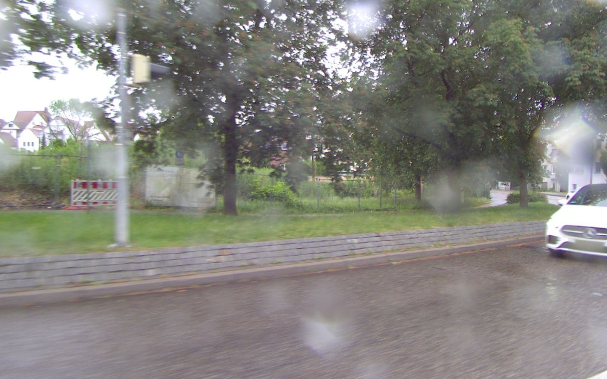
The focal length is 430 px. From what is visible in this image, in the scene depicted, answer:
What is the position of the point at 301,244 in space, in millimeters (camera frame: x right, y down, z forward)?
(-44, 885, 7327)

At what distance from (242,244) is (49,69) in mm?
4821

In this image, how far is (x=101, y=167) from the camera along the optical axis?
19356mm

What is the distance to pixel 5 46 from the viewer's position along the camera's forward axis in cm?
745

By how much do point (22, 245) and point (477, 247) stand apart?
862 centimetres

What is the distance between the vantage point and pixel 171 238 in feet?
22.4

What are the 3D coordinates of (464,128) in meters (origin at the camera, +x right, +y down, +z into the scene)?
(5.09, -1.86, 13.82)

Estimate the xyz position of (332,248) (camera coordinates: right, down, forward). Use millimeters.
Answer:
(501, 994, 7582)

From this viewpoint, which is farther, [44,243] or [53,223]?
[53,223]

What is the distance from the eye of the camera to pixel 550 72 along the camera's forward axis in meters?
13.1

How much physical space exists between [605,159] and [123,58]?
57.4m

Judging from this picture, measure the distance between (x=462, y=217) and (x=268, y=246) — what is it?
6.80 meters

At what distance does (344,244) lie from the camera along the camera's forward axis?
776 centimetres

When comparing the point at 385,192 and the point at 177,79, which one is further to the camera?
the point at 385,192

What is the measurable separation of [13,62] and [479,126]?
542 inches

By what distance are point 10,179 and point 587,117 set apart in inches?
1023

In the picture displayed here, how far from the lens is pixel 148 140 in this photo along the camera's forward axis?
11413 mm

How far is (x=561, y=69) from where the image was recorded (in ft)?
41.9

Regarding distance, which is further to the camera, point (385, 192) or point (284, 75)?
point (385, 192)

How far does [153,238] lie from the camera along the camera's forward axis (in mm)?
6621

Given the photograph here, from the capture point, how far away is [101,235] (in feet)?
21.7

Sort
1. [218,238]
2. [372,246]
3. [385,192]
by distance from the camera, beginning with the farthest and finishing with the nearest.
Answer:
[385,192], [372,246], [218,238]

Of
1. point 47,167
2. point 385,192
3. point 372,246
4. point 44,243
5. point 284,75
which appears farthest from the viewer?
point 385,192
